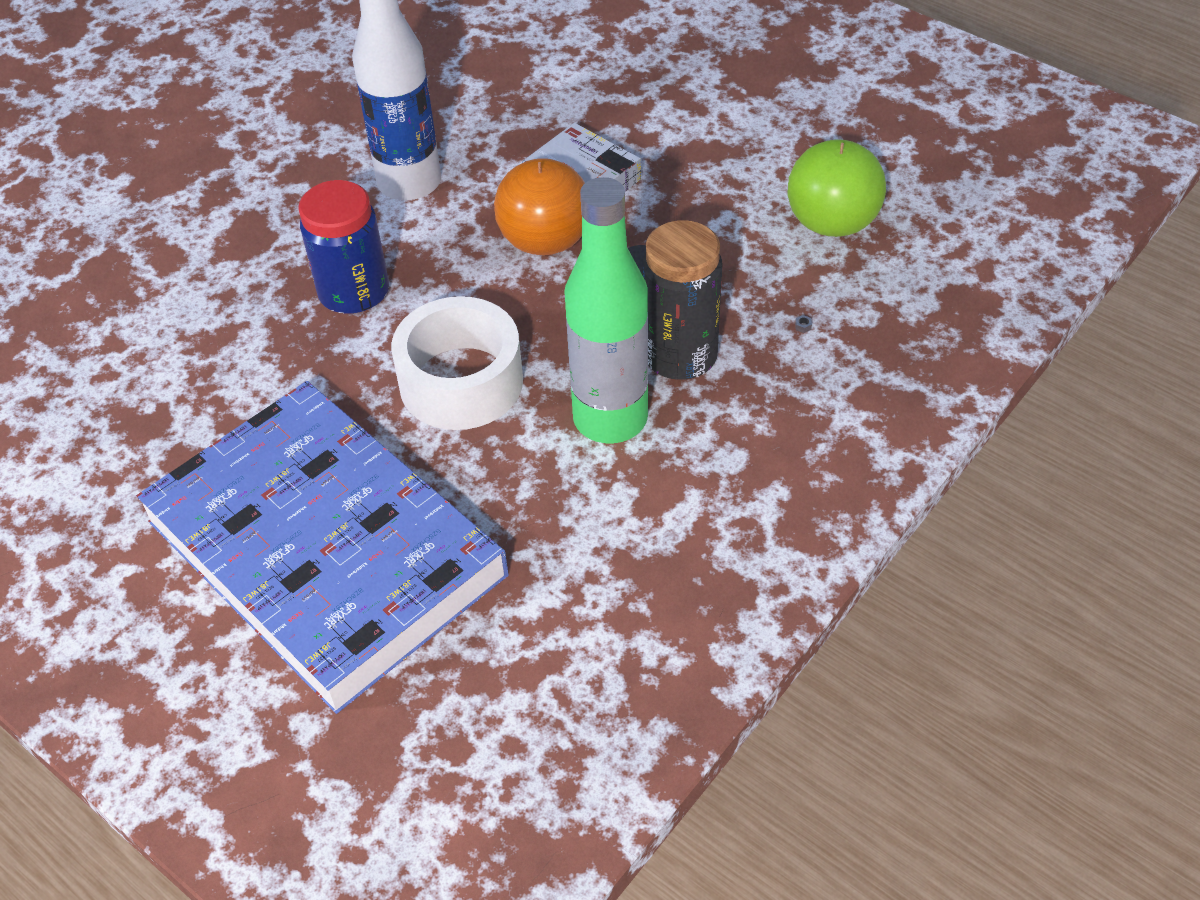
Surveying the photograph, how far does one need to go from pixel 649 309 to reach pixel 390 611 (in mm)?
311

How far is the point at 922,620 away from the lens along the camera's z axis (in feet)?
6.691

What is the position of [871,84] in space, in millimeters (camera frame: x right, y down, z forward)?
(264, -356, 1393)

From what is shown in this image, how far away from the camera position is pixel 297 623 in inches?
38.82

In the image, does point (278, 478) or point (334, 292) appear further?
point (334, 292)

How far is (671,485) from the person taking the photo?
3.586 feet

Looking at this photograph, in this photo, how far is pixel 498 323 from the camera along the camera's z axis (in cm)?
113.9

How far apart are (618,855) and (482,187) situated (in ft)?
2.145

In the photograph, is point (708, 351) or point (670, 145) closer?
point (708, 351)

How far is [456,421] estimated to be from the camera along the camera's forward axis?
3.693 ft

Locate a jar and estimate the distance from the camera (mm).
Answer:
[343,246], 1151 mm

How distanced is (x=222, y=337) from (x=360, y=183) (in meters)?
0.215

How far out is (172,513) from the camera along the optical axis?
1048 mm

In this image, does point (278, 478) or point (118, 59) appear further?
point (118, 59)

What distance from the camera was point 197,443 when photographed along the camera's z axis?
3.716 feet

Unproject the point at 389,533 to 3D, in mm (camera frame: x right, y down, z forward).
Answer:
(-152, 60, 1032)

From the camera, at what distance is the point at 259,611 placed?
99.3 cm

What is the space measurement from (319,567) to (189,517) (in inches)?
4.37
